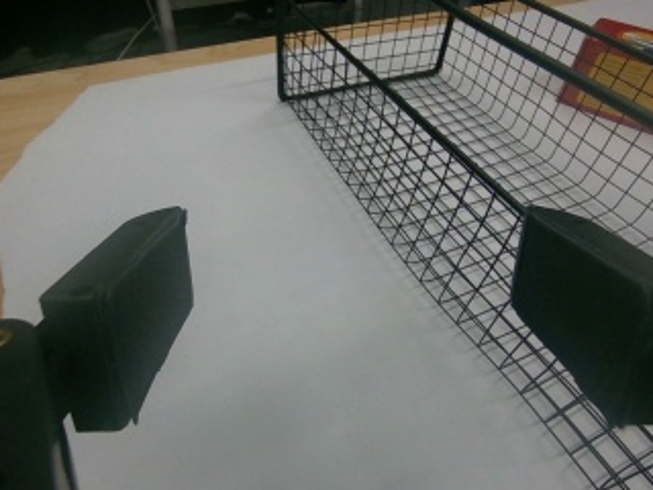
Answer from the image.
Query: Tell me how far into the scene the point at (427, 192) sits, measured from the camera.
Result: Along the camera's viewing axis, the point at (427, 192) is 27.2 cm out.
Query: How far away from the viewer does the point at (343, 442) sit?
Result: In camera coordinates, the point at (343, 442) has a depth of 16.9 cm.
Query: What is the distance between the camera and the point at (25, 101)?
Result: From the lens, the point at (25, 101) is about 35.1 cm away.
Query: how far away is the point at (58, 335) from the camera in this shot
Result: The distance from the camera to the point at (58, 335) is 6.7 cm.
